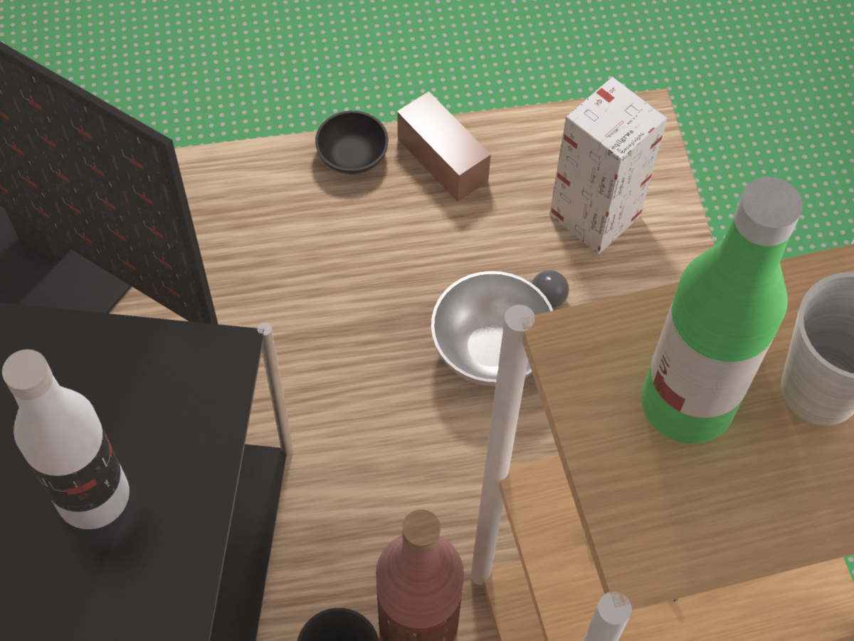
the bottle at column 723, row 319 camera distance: 0.75 m
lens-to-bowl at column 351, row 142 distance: 1.64 m
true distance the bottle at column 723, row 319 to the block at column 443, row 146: 0.86 m
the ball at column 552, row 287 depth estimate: 1.51 m
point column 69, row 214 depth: 1.37 m
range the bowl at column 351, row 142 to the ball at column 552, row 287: 0.31 m
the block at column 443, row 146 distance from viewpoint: 1.58 m
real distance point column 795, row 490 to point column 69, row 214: 0.79 m
